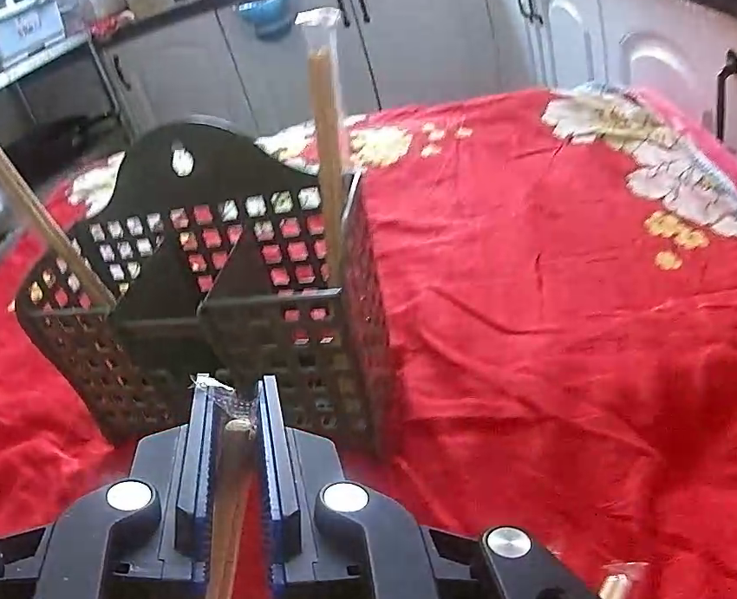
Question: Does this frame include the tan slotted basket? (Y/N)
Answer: N

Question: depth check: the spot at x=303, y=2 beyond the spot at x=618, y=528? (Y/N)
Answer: Y

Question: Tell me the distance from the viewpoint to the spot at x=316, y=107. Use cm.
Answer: 22.9 centimeters

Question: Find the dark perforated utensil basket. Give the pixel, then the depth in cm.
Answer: x=214, y=300, 21.0 centimeters

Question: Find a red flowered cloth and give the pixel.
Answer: x=587, y=317

